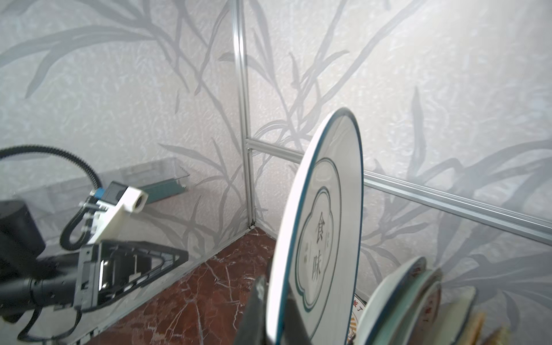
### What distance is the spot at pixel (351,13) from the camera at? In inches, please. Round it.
approx. 18 in

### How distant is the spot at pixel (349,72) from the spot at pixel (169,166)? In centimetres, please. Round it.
approx. 61 cm

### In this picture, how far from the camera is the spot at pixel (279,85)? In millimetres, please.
approx. 662 mm

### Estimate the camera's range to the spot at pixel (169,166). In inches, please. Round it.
approx. 26 in

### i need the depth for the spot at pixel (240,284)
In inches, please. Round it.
approx. 27 in

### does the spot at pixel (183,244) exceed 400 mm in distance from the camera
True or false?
true

